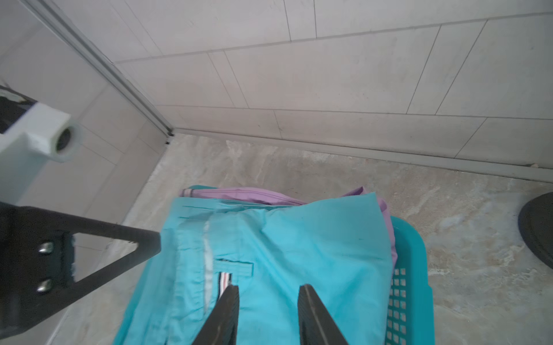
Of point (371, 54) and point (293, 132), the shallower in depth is point (371, 54).
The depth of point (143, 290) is 10.7 in.
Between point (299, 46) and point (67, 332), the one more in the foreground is point (299, 46).
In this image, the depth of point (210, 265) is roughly 9.5 in.
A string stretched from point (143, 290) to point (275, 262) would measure 8.0 in.
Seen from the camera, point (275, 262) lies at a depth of 8.4 in.
